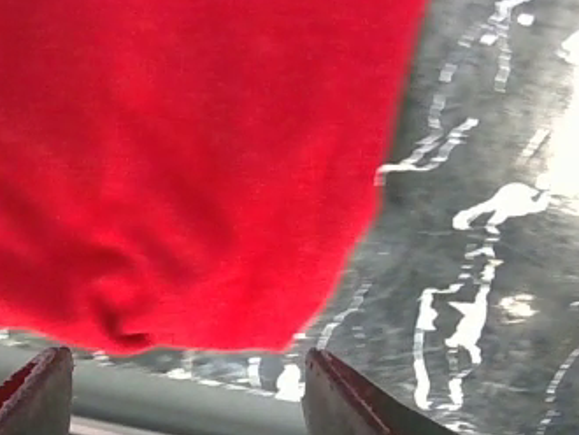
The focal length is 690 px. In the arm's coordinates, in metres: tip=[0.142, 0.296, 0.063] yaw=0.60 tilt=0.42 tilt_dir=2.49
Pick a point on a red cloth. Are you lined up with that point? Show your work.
Red cloth: at (64, 93)
Spot straight below the gripper: (204, 293)
Error right in the picture ≈ -0.033 m
Error up in the picture ≈ 0.051 m
Picture right, in the arm's axes = (cos(yaw), sin(yaw)) = (cos(0.60), sin(0.60)) = (0.825, 0.565)
Picture up, in the arm's axes = (-sin(yaw), cos(yaw)) = (-0.565, 0.825)
Move = error right × picture right + error up × picture up = -0.033 × (0.825, 0.565) + 0.051 × (-0.565, 0.825) = (-0.056, 0.023) m
Goal = tip + move = (0.142, 0.296) + (-0.056, 0.023) = (0.086, 0.319) m
Distance to move = √((-0.056)² + 0.023²) = 0.061 m
Lined up (within 0.02 m)? 0.061 ≥ 0.02, so no
